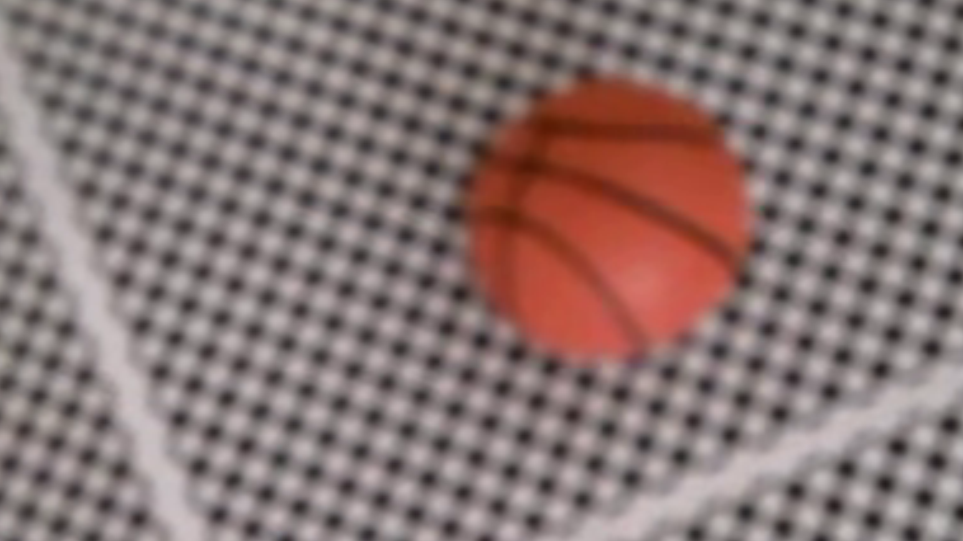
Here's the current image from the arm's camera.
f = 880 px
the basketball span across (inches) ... 2.2
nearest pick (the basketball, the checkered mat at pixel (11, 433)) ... basketball
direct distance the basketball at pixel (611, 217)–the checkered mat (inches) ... 6.1
